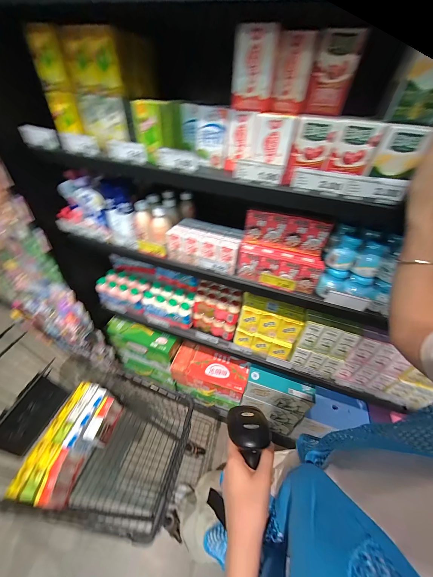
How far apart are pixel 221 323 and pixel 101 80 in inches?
29.55

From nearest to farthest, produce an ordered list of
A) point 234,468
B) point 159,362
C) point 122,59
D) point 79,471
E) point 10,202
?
point 234,468
point 122,59
point 10,202
point 79,471
point 159,362

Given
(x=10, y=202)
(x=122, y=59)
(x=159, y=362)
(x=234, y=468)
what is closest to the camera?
(x=234, y=468)

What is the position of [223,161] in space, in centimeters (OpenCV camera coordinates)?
(1.6, -28.7, 48.3)

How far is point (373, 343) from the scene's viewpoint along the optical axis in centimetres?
61.4

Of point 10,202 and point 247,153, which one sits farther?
point 10,202

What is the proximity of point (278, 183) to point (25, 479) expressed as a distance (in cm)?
111.2

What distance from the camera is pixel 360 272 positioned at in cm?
50.0

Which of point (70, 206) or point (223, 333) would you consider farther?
point (223, 333)

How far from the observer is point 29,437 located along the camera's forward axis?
0.719 metres

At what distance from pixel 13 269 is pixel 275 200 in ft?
3.367

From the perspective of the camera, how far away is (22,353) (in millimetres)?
724

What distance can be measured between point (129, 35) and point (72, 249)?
67.2cm

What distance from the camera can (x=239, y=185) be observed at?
0.427 metres

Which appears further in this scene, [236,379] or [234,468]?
[236,379]

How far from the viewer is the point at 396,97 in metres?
0.353

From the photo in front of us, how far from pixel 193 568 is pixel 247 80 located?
156.4 centimetres

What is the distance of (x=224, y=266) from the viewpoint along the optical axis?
592mm

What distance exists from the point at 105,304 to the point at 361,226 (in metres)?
0.959

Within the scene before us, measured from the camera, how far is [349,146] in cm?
36.4

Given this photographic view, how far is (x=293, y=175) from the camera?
1.336 feet

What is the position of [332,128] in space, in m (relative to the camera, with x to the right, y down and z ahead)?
(0.197, -0.271, 0.363)

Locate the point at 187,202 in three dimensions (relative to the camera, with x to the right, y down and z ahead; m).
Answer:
(-0.095, -0.282, 0.703)
